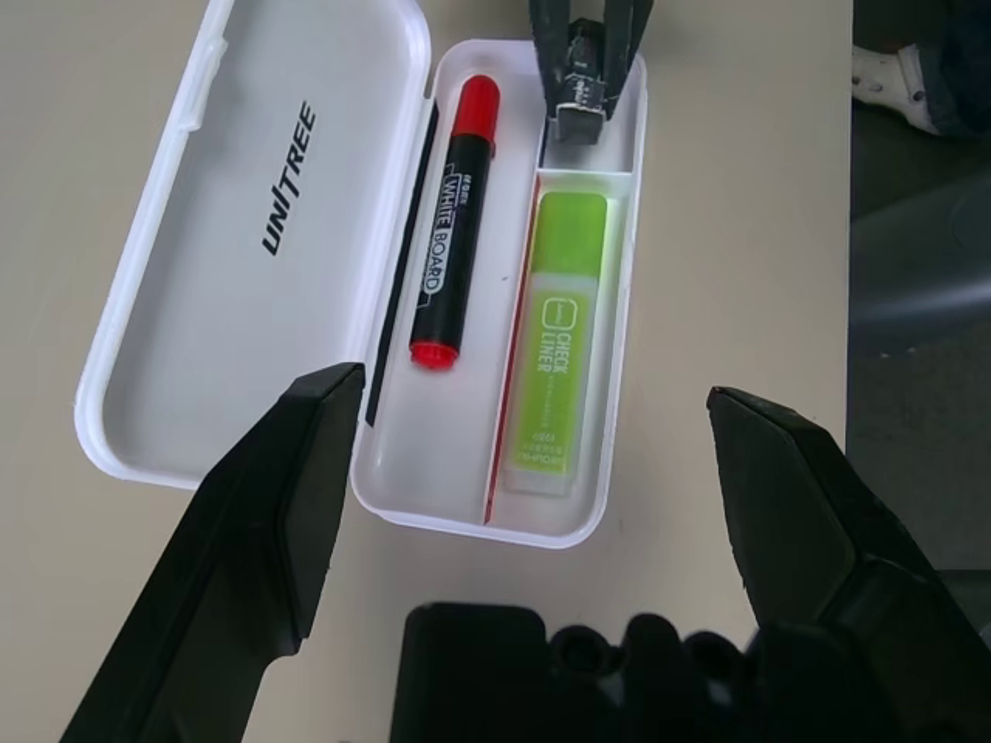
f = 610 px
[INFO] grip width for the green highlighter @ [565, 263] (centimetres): 2.5
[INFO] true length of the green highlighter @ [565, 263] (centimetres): 11.3
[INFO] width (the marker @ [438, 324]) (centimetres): 1.6
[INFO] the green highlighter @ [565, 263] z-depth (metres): 0.223
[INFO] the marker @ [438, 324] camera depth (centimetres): 21.9
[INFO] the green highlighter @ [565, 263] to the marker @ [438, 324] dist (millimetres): 51
